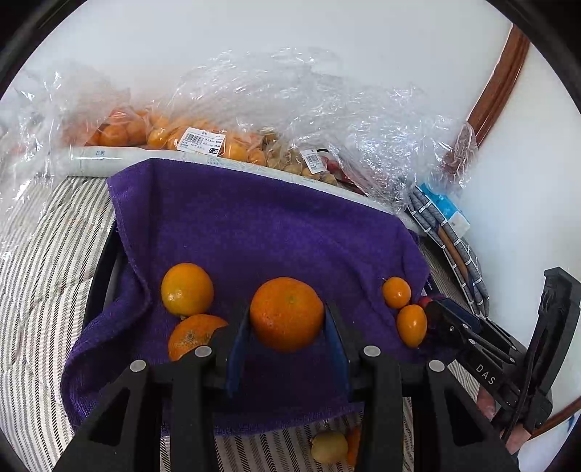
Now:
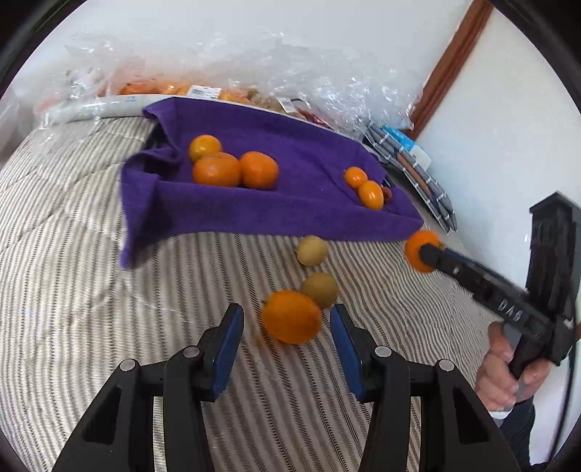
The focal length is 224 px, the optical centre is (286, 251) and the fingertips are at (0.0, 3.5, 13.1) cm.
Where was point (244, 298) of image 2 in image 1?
out of view
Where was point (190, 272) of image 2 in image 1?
out of view
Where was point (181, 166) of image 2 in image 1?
[152, 314]
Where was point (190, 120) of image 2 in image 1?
[171, 199]
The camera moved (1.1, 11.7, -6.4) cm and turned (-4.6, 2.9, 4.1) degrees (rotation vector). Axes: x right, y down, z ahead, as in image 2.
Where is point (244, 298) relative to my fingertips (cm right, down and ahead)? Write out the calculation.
Same point in image 1: out of view, so can't triangulate
Estimated depth: about 14.3 cm
Right of the camera: about -2.8 cm
Down from the camera: about 3.1 cm
Offset = (right, down, depth) - fingertips = (-2.8, 3.1, 14.3) - (0.0, 3.5, 13.1) = (-2.8, -0.4, 1.2) cm
Between the fingers? maybe
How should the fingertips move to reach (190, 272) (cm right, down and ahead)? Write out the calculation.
Same point in image 1: out of view, so can't triangulate
Estimated depth: about 13.9 cm
Right of the camera: about -6.4 cm
Down from the camera: about 1.4 cm
Offset = (right, down, depth) - fingertips = (-6.4, 1.4, 13.9) - (0.0, 3.5, 13.1) = (-6.4, -2.1, 0.8) cm
Between the fingers? no
